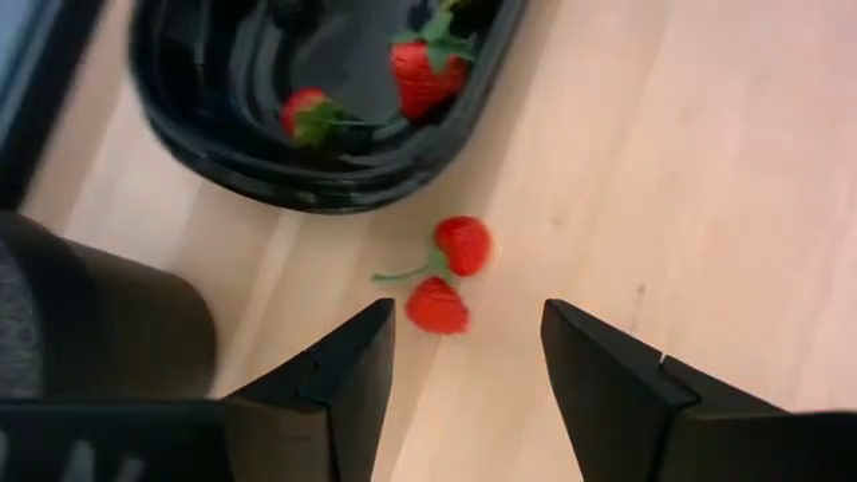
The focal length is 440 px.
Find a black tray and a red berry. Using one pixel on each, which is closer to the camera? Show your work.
Black tray: at (221, 66), depth ≈ 20.9 cm
Red berry: at (435, 308), depth ≈ 17.8 cm
Depths: 17.8 < 20.9
Closer: red berry
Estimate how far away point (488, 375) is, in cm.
18.9
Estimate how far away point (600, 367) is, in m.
0.075
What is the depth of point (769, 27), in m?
0.189
